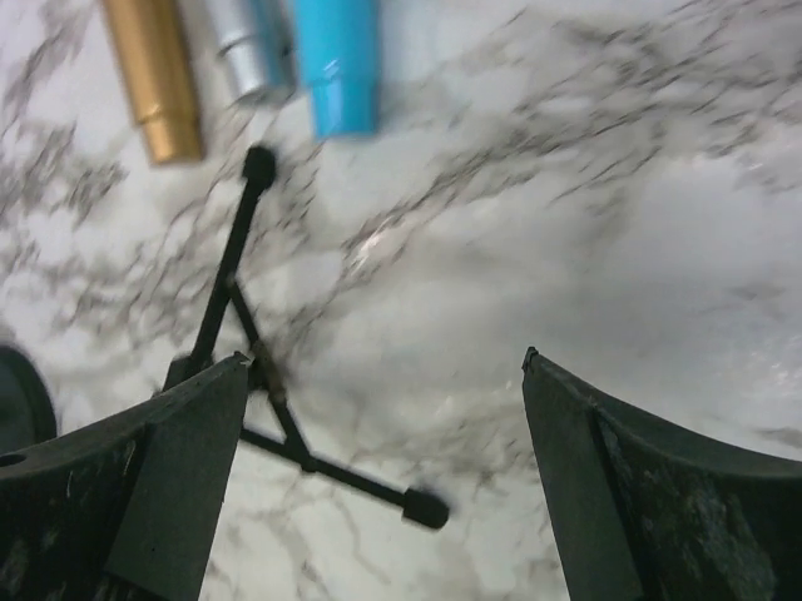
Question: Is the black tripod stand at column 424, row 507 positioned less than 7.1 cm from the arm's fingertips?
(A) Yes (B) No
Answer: (B) No

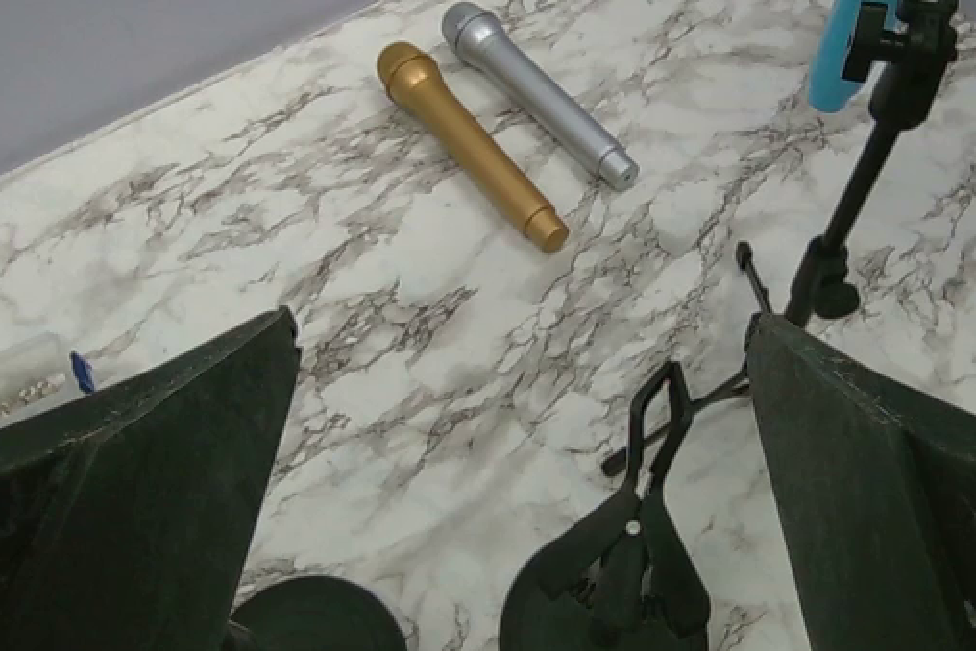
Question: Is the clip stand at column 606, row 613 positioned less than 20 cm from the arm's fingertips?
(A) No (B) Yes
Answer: (B) Yes

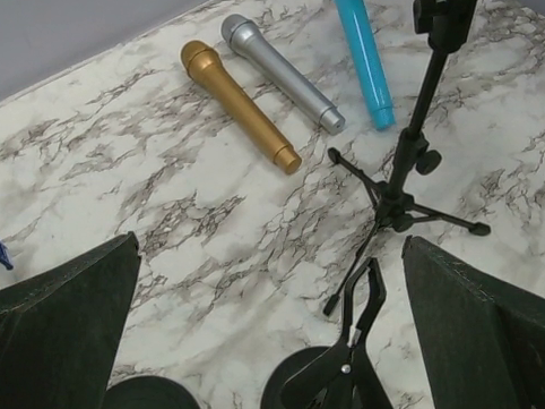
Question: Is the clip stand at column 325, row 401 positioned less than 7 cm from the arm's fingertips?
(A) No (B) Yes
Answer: (A) No

